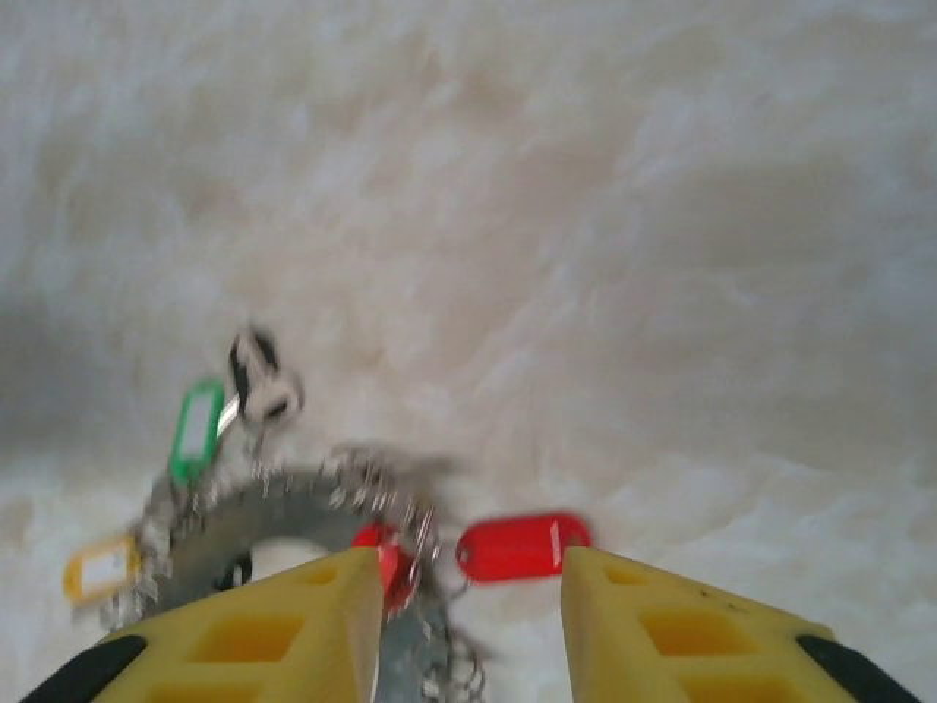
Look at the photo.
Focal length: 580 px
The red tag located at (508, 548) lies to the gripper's right.
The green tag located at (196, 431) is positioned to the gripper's left.
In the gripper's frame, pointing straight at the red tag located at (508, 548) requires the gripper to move down.
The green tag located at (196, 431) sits 26.8 centimetres from the camera.
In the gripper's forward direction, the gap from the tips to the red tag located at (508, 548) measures 8.7 centimetres.
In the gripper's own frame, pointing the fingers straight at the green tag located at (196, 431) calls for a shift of 12.7 centimetres left and 7.5 centimetres down.
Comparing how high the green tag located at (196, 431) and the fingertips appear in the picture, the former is higher.
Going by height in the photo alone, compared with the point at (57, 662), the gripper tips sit higher.
